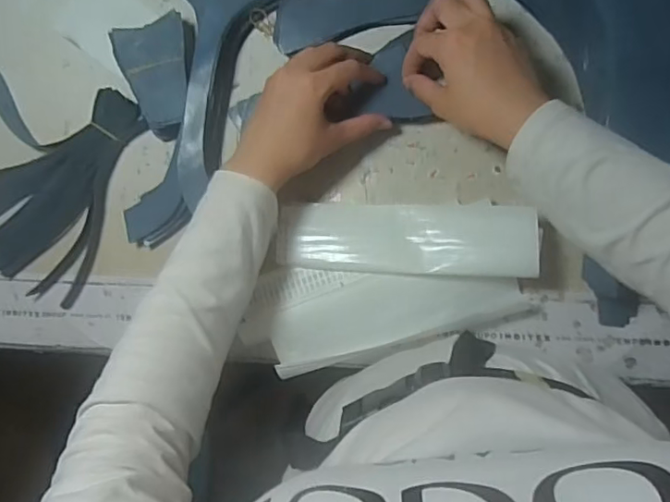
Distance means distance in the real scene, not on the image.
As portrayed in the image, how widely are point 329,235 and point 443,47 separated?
166 millimetres

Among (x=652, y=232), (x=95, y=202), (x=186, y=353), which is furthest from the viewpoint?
(x=95, y=202)

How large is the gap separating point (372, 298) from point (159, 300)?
0.166 m

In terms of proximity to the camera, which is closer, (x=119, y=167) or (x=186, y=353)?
(x=186, y=353)

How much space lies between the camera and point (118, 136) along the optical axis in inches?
19.49

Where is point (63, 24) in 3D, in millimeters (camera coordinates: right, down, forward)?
(-253, -211, 522)

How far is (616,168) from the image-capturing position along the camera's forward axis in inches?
13.36

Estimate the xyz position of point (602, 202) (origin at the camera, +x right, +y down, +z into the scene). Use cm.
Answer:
(16.2, -3.0, 34.3)

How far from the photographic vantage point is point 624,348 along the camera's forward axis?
448mm

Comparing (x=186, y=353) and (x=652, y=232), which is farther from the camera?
(x=186, y=353)

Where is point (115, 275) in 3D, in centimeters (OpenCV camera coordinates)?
(-20.1, 2.3, 51.6)

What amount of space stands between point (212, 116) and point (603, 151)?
1.001ft

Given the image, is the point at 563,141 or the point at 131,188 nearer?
the point at 563,141

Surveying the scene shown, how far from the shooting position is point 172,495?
333mm

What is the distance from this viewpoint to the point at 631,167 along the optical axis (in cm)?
34.0

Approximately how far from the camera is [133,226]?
0.497 metres

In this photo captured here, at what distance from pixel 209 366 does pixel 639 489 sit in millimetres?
271

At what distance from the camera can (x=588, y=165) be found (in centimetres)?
34.5

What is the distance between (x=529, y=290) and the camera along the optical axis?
45.9 cm

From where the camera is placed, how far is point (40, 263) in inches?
20.42

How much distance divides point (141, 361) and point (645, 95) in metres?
0.374

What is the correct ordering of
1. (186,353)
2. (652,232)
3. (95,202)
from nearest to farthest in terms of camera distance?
1. (652,232)
2. (186,353)
3. (95,202)

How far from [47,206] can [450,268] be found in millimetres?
358
